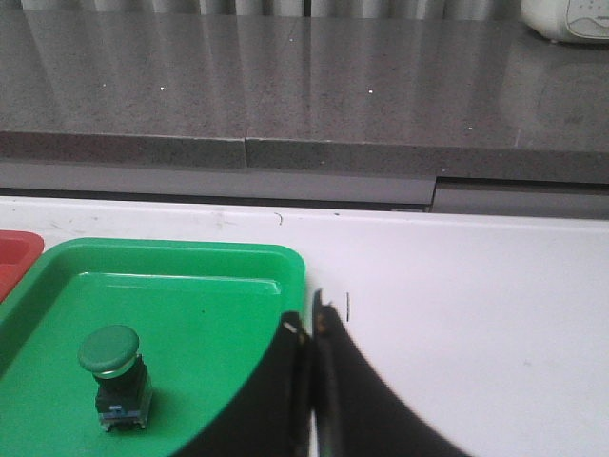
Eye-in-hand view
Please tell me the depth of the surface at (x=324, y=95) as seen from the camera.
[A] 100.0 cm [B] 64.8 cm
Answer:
B
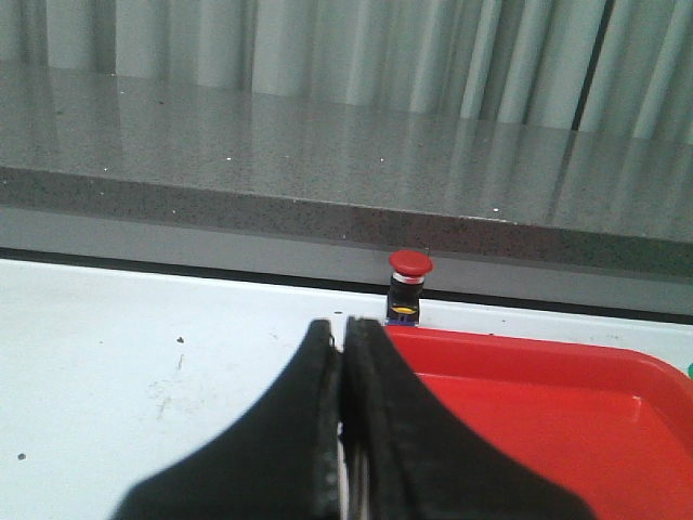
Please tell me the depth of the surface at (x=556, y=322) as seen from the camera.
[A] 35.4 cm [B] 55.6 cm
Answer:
B
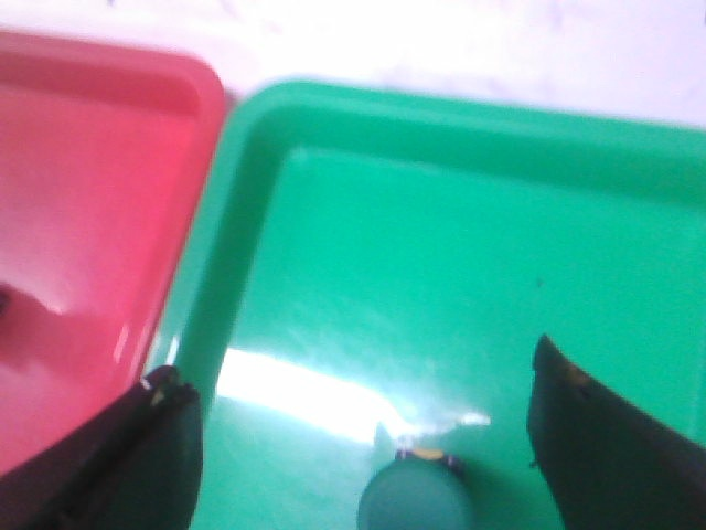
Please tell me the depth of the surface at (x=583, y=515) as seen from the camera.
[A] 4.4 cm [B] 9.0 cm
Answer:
B
